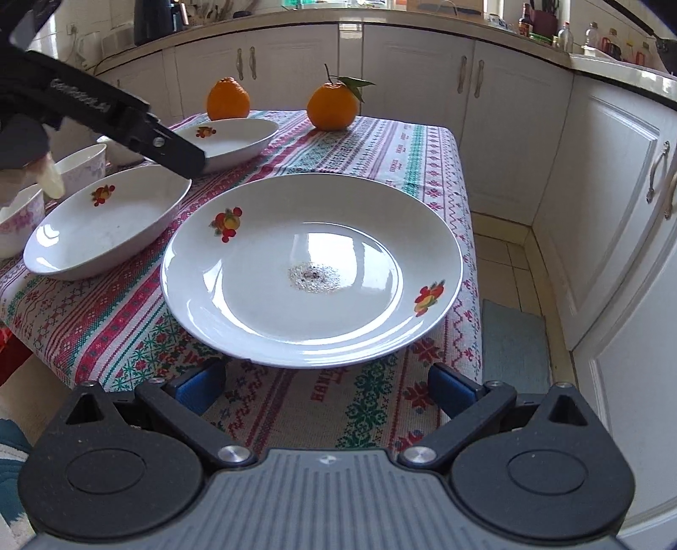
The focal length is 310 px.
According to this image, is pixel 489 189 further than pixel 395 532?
Yes

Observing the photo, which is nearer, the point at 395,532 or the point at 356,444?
the point at 395,532

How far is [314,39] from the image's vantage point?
0.841 m

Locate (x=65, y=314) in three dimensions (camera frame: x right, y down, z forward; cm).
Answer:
(-19.0, 1.8, 16.9)

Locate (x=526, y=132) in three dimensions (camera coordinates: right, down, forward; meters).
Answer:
(0.691, -0.548, 0.835)

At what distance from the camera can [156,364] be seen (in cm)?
15.0

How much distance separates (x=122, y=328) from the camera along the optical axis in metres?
0.166

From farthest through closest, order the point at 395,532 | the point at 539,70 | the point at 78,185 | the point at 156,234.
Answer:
the point at 539,70 > the point at 78,185 > the point at 156,234 > the point at 395,532

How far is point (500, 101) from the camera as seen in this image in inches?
31.61

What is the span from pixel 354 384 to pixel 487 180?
1145 millimetres

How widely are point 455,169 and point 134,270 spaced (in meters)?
0.369

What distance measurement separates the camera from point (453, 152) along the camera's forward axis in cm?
40.5

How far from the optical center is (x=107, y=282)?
198mm

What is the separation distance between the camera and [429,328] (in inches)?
5.20

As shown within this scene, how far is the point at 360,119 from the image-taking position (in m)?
0.506

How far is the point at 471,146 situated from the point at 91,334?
116.8 cm

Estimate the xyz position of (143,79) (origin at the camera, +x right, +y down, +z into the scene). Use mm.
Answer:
(-881, -1008, 1060)

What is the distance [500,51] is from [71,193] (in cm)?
115.7

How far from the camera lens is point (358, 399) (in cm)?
14.0

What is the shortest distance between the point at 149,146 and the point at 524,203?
49.72 inches

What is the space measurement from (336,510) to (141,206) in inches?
12.48

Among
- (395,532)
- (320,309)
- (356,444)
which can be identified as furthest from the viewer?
(320,309)

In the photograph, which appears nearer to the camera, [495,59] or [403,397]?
[403,397]
